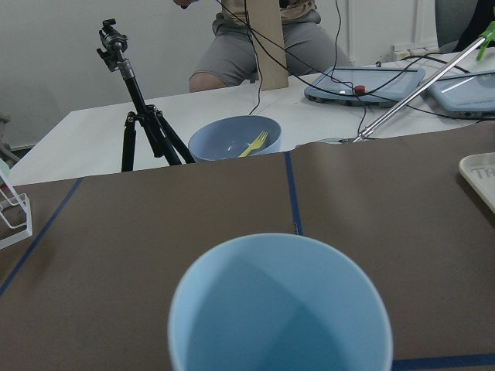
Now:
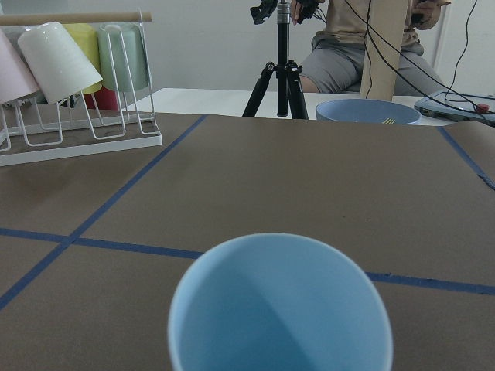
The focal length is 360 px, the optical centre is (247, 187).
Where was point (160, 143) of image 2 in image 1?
[29, 234]
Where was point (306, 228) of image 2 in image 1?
[129, 327]
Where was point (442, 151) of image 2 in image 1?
[277, 190]
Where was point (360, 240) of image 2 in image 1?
[167, 333]
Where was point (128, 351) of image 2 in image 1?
out of view
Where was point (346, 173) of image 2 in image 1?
[183, 242]
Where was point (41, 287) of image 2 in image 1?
out of view
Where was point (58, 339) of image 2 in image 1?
out of view
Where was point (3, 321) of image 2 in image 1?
out of view
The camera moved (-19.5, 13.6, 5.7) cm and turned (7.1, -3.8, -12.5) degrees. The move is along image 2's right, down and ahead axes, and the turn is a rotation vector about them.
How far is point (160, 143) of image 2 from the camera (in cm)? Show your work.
Match in image 1: (29, 234)
Lens distortion: small
With the camera's turn undone = (29, 234) rotated by (-7.1, 3.8, 12.5) degrees = (48, 232)
Disparity in x = 48 − 160 = -112 px
Pixels from centre = 48 − 247 = -199 px
Depth = (focal length × move right − pixels from centre × move ahead) ÷ disparity = (360 × (-19.5) − (-199) × 5.7) ÷ (-112) = (-7020 − (-1134.3)) ÷ (-112) = -5885.7 ÷ (-112) = 52.6 cm
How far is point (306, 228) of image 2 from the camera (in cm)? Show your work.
Match in image 1: (129, 327)
Lens distortion: small
With the camera's turn undone = (129, 327) rotated by (-7.1, 3.8, 12.5) degrees = (116, 349)
Disparity in x = 116 − 306 = -190 px
Pixels from centre = 116 − 247 = -131 px
Depth = (focal length × move right − pixels from centre × move ahead) ÷ disparity = (360 × (-19.5) − (-131) × 5.7) ÷ (-190) = (-7020 − (-746.7)) ÷ (-190) = -6273.3 ÷ (-190) = 33.0 cm
